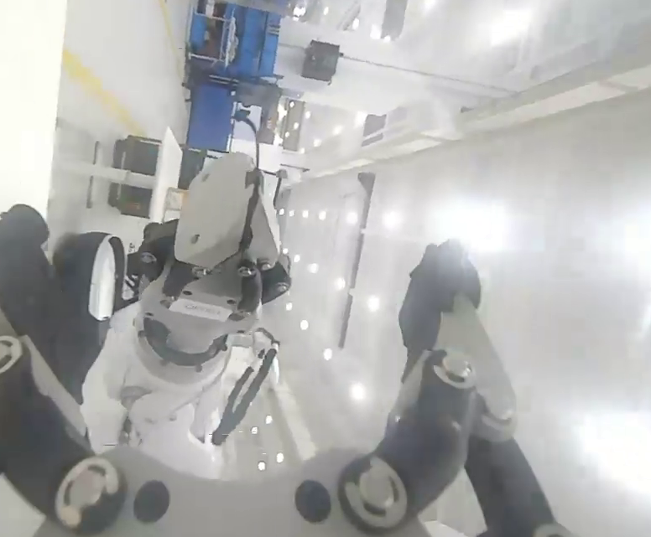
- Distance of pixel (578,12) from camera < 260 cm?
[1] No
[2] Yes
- 1
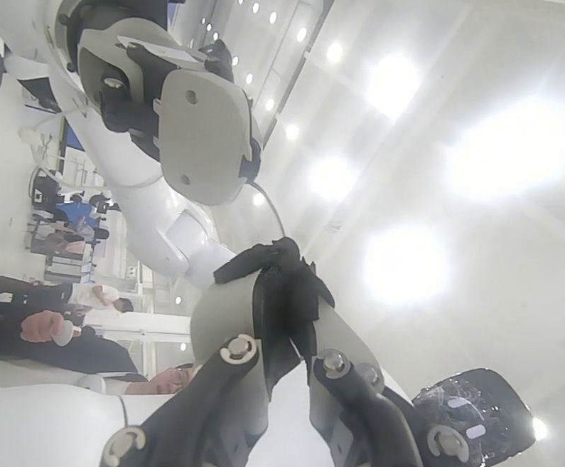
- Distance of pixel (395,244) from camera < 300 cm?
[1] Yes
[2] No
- 2
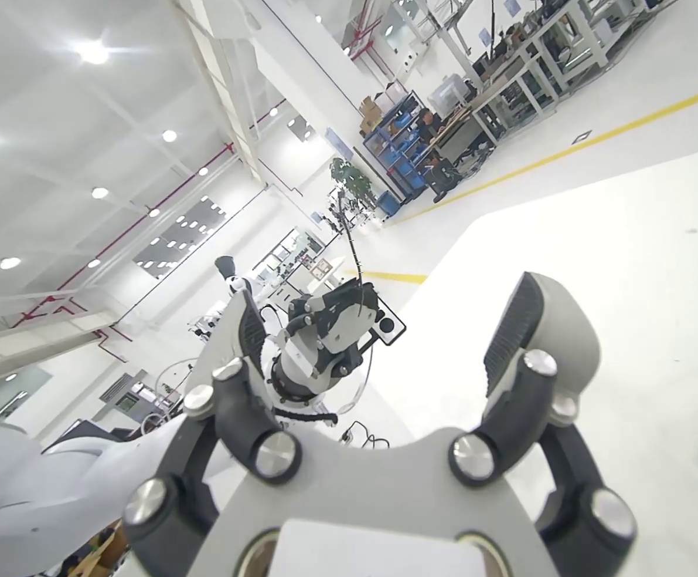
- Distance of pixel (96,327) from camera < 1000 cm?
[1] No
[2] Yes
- 2
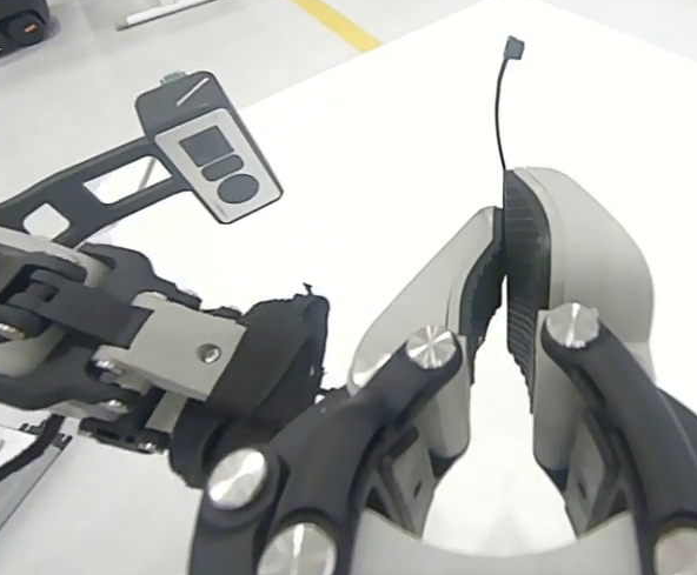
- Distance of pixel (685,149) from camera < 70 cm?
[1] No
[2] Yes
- 2
